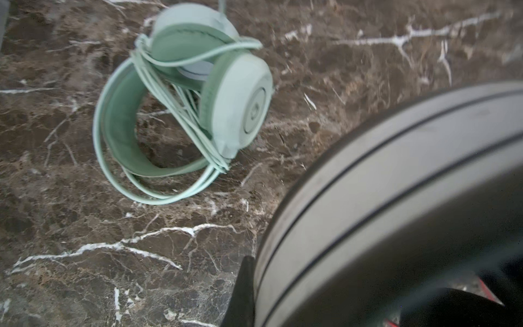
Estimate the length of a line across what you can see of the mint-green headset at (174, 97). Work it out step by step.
True size: about 17.9 cm
Edge pixels: (127, 58), (238, 150)
Apparent size = sqrt((238 - 127)^2 + (150 - 58)^2) = 144 px
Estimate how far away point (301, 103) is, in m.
0.266
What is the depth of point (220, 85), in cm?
16.8
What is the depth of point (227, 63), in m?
0.172
